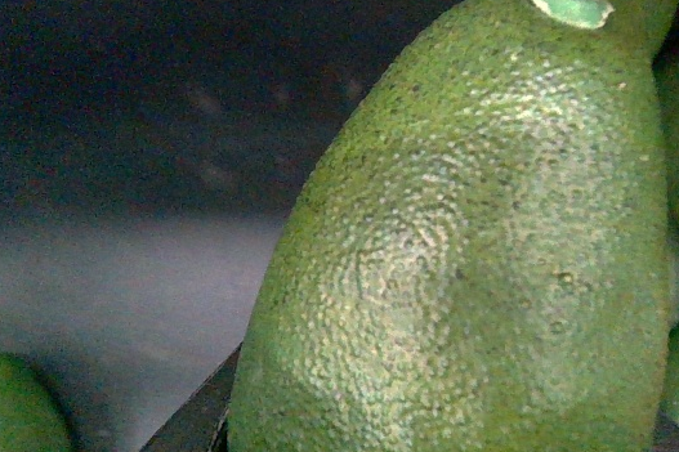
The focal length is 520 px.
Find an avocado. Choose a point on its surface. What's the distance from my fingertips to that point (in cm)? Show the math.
Where the fingertips would meet: pixel (406, 349), depth: about 10.0 cm
Avocado: pixel (469, 294), depth: about 5.6 cm
Forward = object depth - fingertip depth = 5.6 - 10.0 = -4.4 cm
Right of the fingertips: about 0.3 cm
Down from the fingertips: about -1.6 cm
Distance = sqrt(forward^2 + right^2 + down^2) = sqrt((-4.4)^2 + 0.3^2 + (-1.6)^2) = 4.7 cm
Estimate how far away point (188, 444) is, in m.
0.07
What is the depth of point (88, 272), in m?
0.28
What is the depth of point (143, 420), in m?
0.27
